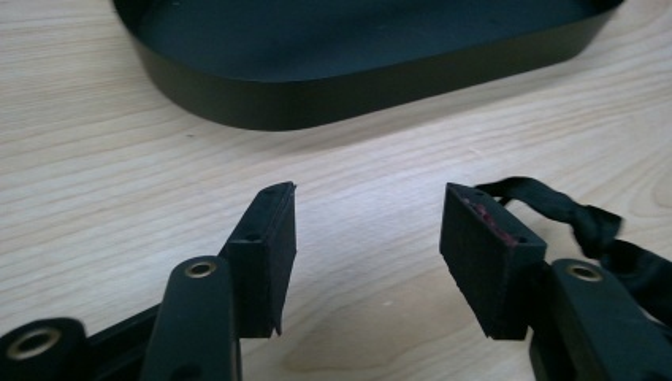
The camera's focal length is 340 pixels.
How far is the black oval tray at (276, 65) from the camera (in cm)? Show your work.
Real size ≈ 21.5 cm
Edge pixels: (143, 65), (550, 65)
Size in pixels = 550 - 143 = 407 px
Depth = focal length * real size / size in pixels = 340 * 21.5 / 407 = 18.0 cm
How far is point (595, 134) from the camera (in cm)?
17.3
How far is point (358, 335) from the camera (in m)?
0.117
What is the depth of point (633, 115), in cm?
18.3
